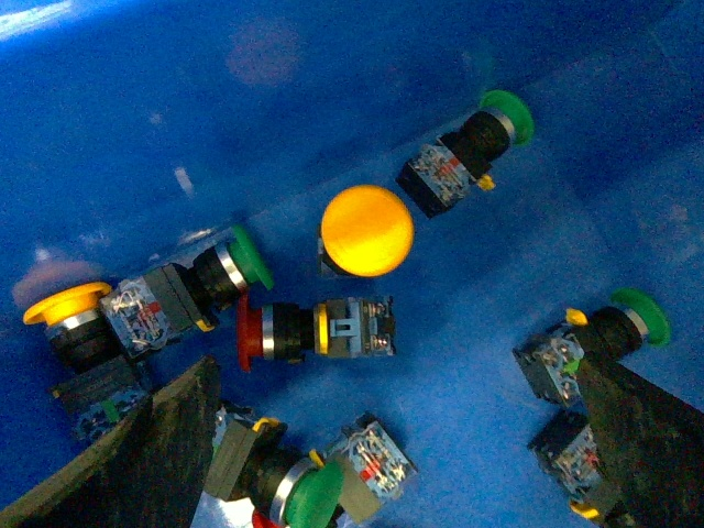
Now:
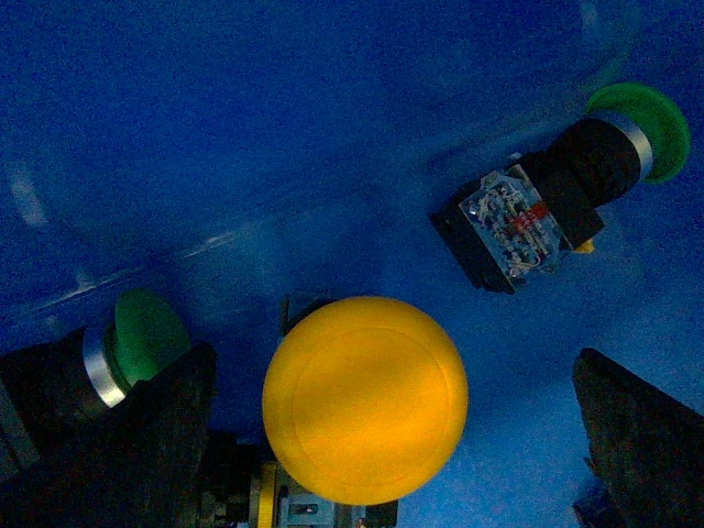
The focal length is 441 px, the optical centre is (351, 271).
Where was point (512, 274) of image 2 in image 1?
[443, 198]
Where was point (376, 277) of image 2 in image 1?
hidden
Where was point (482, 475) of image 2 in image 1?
[448, 331]
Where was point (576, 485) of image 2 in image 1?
[510, 335]
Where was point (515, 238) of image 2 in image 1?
[442, 177]
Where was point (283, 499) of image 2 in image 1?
[331, 321]
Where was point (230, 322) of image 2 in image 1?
[286, 250]
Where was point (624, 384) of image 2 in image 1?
on the gripper
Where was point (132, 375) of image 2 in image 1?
[247, 267]
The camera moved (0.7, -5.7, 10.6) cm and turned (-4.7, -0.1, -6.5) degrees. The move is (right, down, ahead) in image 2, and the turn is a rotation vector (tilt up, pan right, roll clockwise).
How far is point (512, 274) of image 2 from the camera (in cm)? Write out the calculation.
Match in image 1: (443, 198)
Lens distortion: small
Corrected for the turn = (443, 198) rotated by (4.7, 0.1, 6.5) degrees = (455, 171)
Shift in y = 171 − 274 = -103 px
Pixels from centre = 171 − 271 = -100 px
Depth = (focal length × move down − pixels from centre × move ahead) ÷ shift = (441 × (-5.7) − (-100) × 10.6) ÷ (-103) = (-2513.7 − (-1060)) ÷ (-103) = -1453.7 ÷ (-103) = 14.1 cm
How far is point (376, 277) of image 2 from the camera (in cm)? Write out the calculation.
Match in image 1: hidden, so can't triangulate
Depth ≈ 16.5 cm
